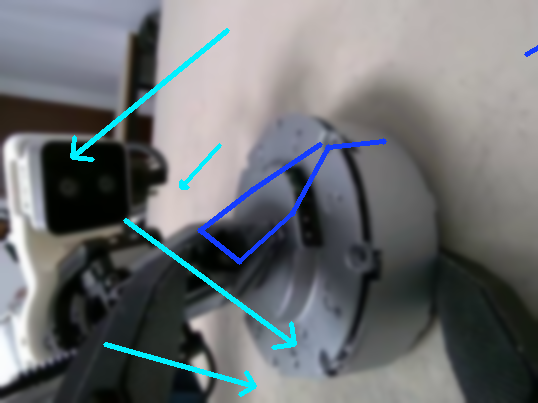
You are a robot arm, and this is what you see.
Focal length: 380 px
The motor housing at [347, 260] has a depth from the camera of 94 mm.
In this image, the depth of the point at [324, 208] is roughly 106 mm.
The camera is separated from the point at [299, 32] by 196 mm.
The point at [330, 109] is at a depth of 164 mm.
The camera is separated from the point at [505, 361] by 67 mm.
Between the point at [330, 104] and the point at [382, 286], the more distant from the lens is the point at [330, 104].
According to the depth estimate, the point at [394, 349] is 103 mm from the camera.
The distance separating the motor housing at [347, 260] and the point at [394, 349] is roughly 31 mm.
